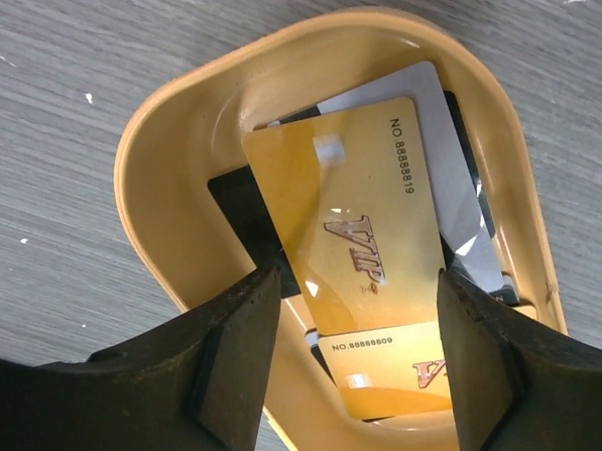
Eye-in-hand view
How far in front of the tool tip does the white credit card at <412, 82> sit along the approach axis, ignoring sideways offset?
about 0.027 m
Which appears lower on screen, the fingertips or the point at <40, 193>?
the fingertips
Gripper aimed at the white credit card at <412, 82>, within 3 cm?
no
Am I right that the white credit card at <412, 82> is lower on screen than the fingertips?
no
